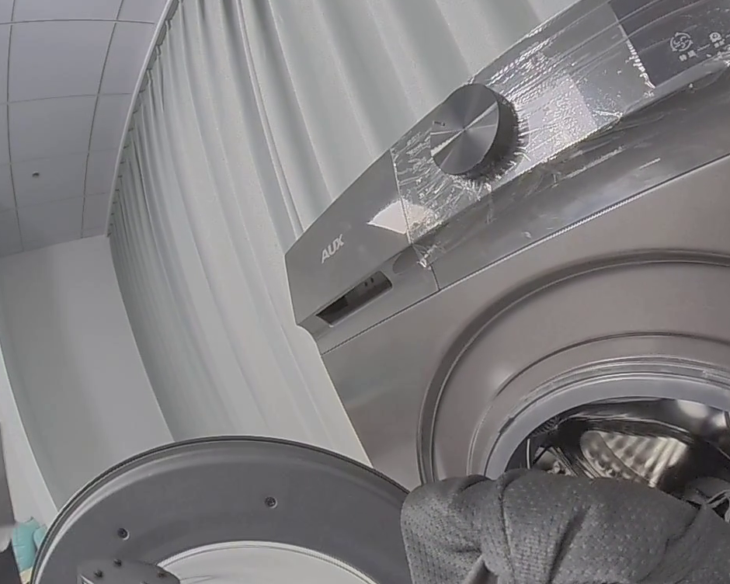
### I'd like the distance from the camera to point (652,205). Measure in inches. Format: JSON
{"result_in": 6.8}

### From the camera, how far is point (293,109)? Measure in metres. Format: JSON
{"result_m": 1.308}

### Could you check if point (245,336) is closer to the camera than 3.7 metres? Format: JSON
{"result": true}

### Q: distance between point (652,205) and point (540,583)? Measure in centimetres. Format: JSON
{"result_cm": 19.3}

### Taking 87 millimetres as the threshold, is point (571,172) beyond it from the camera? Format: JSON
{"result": true}

